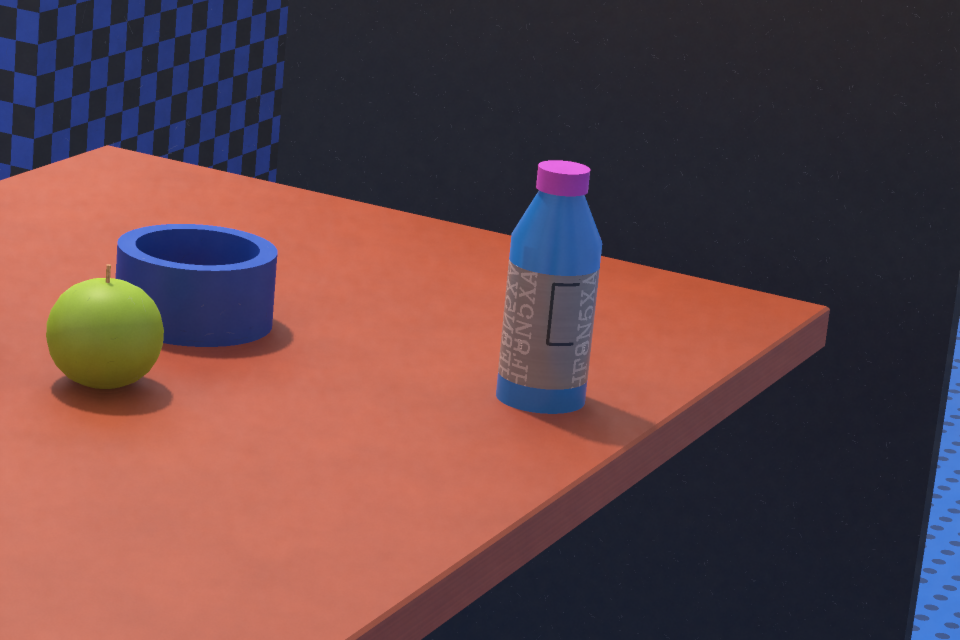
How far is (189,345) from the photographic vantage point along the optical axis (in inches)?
66.54

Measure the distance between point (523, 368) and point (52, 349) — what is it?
0.883ft

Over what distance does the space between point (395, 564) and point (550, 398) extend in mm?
257

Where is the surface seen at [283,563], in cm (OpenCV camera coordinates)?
(-9.7, 12.0, 138.9)

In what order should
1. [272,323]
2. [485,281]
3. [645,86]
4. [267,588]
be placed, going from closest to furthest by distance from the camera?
[267,588]
[272,323]
[485,281]
[645,86]

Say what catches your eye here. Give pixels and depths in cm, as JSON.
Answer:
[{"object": "bottle", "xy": [551, 296], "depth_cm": 161.2}]

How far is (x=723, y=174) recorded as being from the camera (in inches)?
87.00

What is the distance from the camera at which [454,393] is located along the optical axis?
1653mm

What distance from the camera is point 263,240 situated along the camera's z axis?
5.733 feet

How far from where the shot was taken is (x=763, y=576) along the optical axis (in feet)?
7.473

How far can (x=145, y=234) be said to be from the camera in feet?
5.699

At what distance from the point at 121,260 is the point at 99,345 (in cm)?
14.0

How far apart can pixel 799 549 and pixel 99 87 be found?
1257 millimetres

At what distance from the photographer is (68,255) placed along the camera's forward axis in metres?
1.843

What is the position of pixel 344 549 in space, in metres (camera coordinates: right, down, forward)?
(-0.068, 0.115, 1.413)

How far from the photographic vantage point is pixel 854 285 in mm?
2183

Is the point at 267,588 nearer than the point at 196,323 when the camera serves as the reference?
Yes

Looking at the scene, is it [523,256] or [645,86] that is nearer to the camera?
[523,256]
